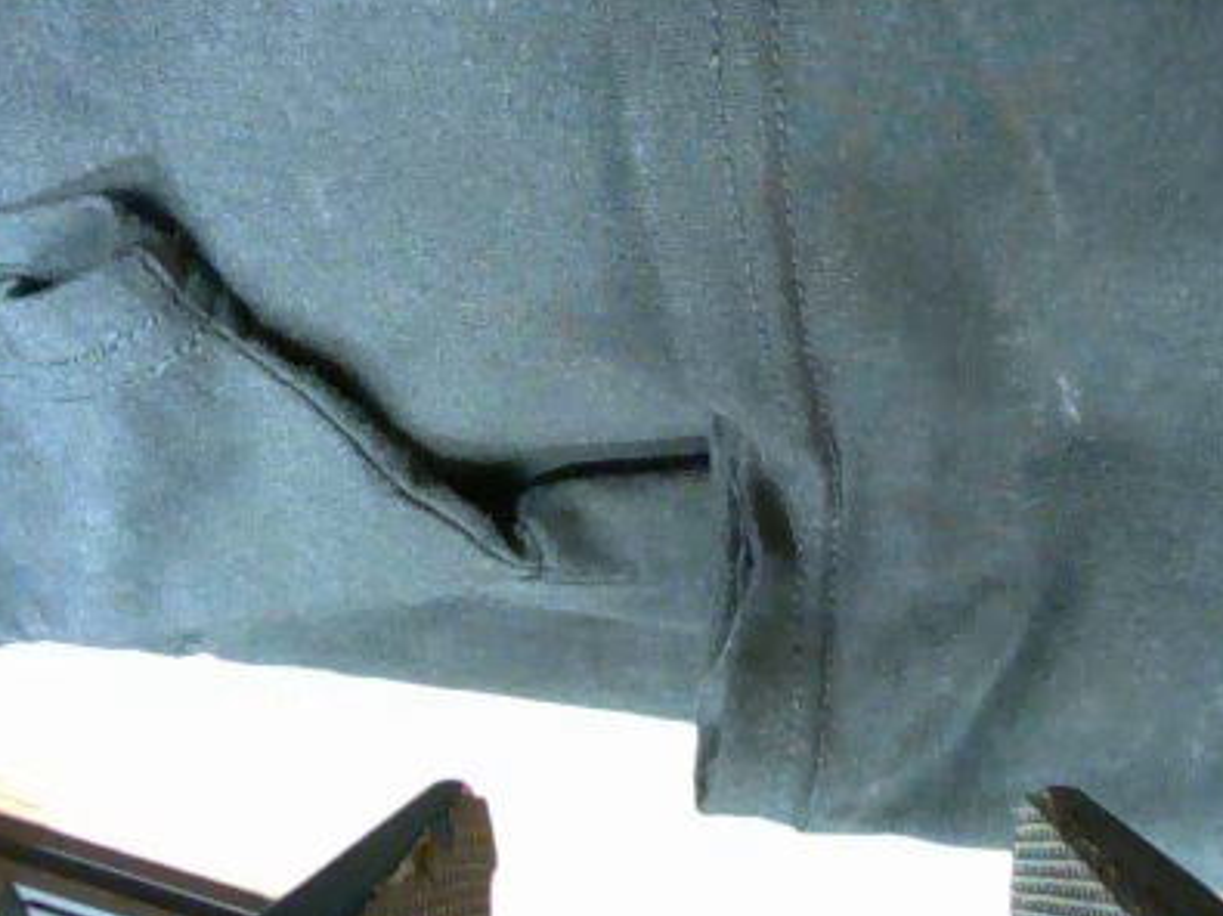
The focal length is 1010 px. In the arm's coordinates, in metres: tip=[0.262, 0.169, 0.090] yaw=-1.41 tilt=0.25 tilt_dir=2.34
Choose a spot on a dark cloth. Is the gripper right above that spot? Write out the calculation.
Dark cloth: pixel (976, 348)
Spot straight below the gripper: (848, 453)
Gap right in the image ≈ 0.017 m
Gap up in the image ≈ 0.018 m
Image right, in the arm's axes = (cos(yaw), sin(yaw)) = (cos(-1.41), sin(-1.41)) = (0.160, -0.987)
Image up, in the arm's axes = (-sin(yaw), cos(yaw)) = (0.987, 0.160)
Move = gap right · image right + gap up · image up = 0.017 · (0.160, -0.987) + 0.018 · (0.987, 0.160) = (0.020, -0.014) m
New position = tip + move = (0.262, 0.169) + (0.020, -0.014) = (0.282, 0.155) m
Distance to move = √(0.020² + (-0.014)²) = 0.024 m
Lined up (within 0.02 m)? 0.024 ≥ 0.02, so no
